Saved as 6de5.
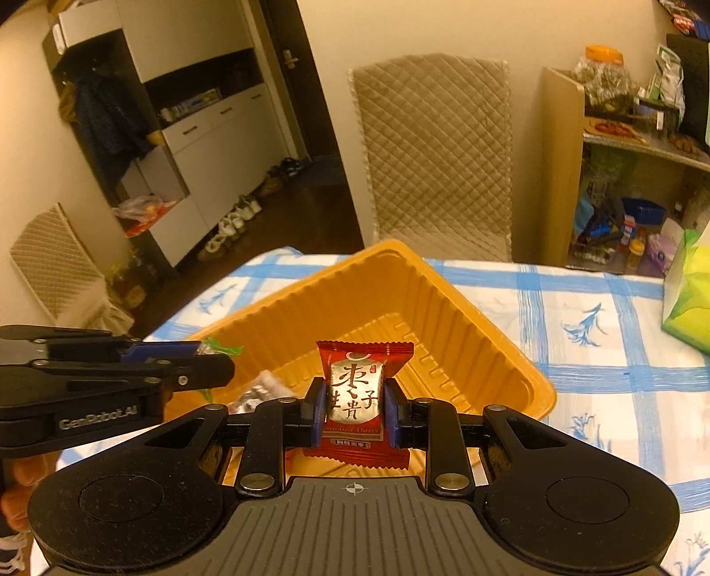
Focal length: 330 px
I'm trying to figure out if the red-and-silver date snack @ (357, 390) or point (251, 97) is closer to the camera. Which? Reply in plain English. The red-and-silver date snack @ (357, 390) is nearer.
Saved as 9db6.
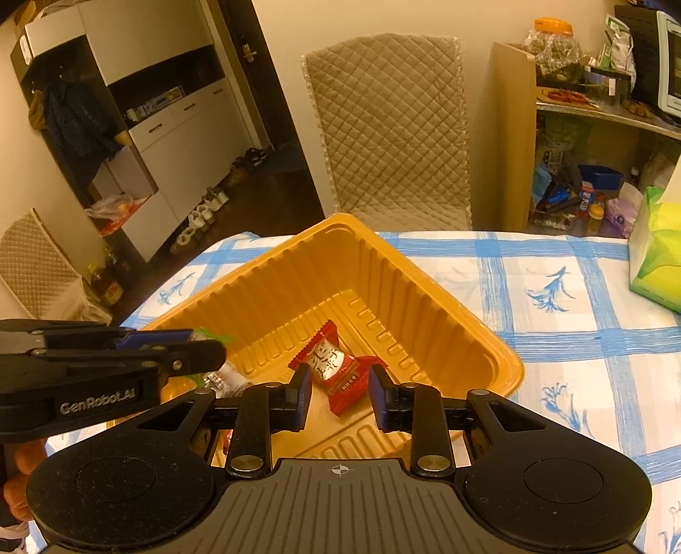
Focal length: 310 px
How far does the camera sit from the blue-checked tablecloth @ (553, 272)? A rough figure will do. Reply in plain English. I'd estimate 26 cm.
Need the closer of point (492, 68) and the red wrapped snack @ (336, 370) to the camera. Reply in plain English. That would be the red wrapped snack @ (336, 370).
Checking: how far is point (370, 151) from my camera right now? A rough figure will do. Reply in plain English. That's 85 cm.
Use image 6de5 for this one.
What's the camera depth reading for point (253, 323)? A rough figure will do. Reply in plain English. I'd estimate 29 cm.
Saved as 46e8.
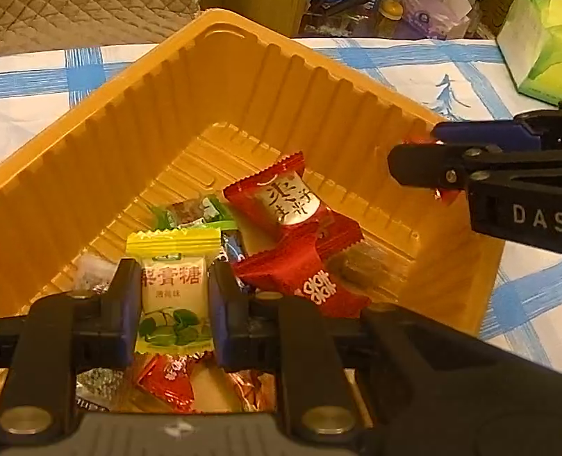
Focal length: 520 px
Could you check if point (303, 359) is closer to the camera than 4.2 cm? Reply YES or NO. NO
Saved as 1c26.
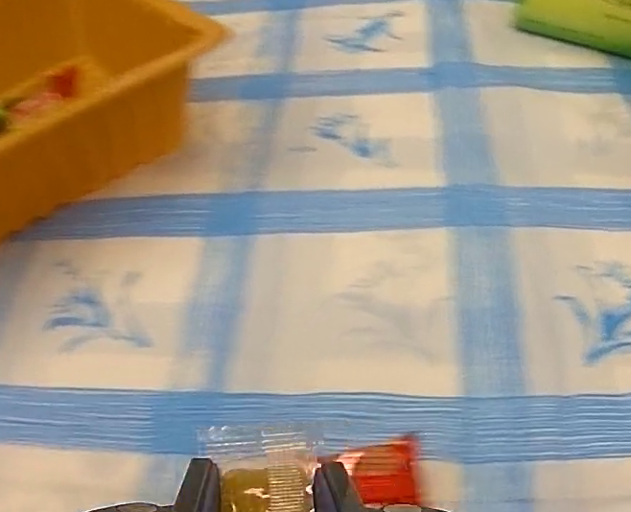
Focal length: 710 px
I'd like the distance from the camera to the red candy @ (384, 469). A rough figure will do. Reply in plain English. The depth is 22 cm.
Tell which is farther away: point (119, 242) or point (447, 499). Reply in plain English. I'd go with point (119, 242).
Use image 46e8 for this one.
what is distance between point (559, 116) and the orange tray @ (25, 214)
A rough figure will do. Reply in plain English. Roughly 24 cm.
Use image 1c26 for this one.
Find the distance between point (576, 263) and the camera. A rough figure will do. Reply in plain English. Point (576, 263) sits about 29 cm away.
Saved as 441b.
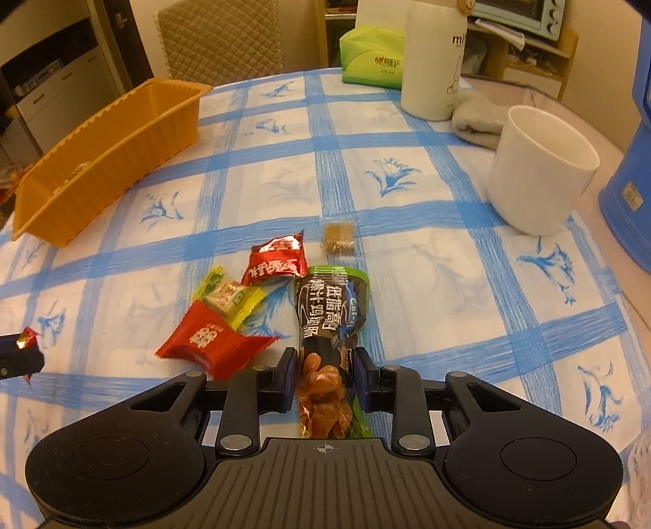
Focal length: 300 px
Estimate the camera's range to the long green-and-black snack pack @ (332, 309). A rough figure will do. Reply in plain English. That's 15 cm.
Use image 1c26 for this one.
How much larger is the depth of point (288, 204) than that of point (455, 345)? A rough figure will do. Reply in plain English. by 7 cm
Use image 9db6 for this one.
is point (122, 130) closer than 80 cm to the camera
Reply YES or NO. NO
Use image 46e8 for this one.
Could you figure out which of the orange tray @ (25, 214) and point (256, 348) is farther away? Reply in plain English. It's the orange tray @ (25, 214).
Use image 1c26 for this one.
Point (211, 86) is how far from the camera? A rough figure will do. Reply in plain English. 43 cm from the camera.
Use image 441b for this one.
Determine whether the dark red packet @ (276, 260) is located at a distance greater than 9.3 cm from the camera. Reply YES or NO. YES
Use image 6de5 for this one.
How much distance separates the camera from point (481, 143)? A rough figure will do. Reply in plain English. Its depth is about 76 cm.
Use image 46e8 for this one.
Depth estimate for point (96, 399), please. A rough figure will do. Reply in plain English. Estimated at 20 cm.
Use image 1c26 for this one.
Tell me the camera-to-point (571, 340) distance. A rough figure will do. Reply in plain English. It's 27 cm away.
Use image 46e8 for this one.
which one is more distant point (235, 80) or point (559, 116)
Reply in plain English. Farther: point (235, 80)
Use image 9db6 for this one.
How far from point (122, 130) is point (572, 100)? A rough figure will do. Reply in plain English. ~222 cm
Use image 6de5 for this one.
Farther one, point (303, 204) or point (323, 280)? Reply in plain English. Point (303, 204) is deeper.
